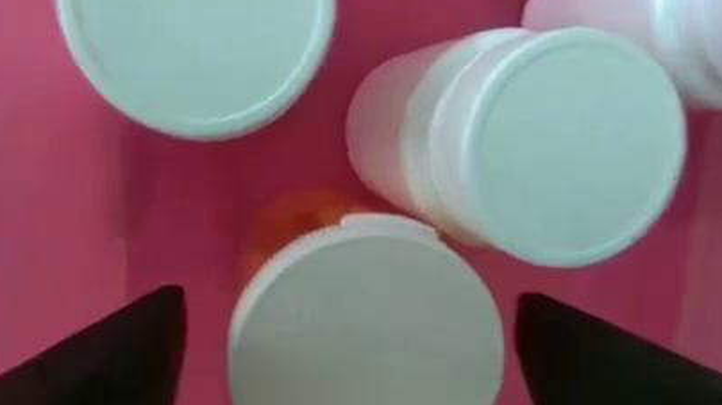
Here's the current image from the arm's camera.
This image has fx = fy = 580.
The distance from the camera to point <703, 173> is 18.1 cm.
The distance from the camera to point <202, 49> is 7.6 cm.
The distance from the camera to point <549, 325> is 9.5 cm.
